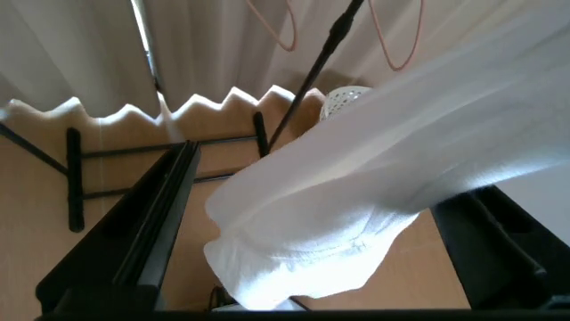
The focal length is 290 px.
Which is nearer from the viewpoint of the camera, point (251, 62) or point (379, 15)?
point (379, 15)

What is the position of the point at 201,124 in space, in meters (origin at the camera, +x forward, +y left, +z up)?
(1.320, 0.369, 0.163)

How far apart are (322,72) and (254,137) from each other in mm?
429

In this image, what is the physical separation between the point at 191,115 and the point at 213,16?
569 mm

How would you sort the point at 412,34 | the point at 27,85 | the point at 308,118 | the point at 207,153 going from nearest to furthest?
the point at 27,85 → the point at 412,34 → the point at 207,153 → the point at 308,118

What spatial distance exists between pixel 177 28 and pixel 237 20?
0.597 ft

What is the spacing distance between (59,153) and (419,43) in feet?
4.90

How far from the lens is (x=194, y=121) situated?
131.6 cm

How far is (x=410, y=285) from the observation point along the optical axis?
1308 mm

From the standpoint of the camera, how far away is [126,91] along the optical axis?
110.7 cm

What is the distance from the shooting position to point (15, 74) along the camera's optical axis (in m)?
0.90

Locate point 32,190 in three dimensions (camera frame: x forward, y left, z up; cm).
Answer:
(107.4, 93.2, -11.1)

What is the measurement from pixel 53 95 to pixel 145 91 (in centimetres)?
32.2

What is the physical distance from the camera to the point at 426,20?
1.05 metres

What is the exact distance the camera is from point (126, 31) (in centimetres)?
81.3

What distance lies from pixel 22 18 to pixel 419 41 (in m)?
1.27

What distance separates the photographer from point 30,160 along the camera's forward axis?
1104 mm

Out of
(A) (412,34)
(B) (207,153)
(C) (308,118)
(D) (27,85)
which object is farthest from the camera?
(C) (308,118)

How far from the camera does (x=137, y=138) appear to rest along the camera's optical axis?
122.7cm

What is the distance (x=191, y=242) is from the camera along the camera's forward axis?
1.15 meters

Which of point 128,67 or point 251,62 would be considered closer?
point 128,67

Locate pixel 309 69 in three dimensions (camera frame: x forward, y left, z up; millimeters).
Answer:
(1246, -111, 390)

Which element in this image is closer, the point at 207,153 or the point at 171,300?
the point at 171,300
